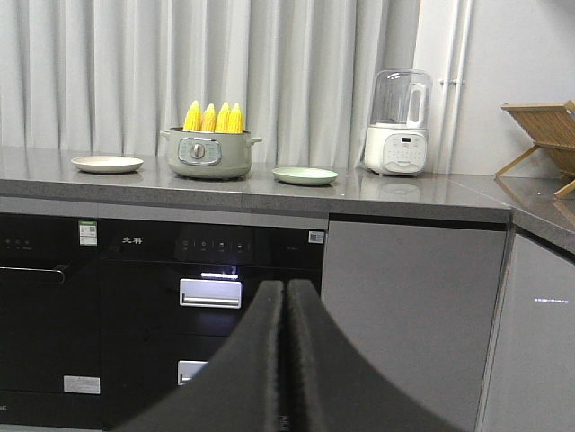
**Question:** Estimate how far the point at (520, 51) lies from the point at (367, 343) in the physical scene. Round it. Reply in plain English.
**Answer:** Straight line: 122 centimeters.

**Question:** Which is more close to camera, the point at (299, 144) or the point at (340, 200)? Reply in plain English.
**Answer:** The point at (340, 200) is in front.

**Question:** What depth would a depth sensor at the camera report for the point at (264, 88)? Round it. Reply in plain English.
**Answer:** Estimated at 167 centimeters.

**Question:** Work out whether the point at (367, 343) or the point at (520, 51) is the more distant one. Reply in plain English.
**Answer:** The point at (520, 51) lies farther out.

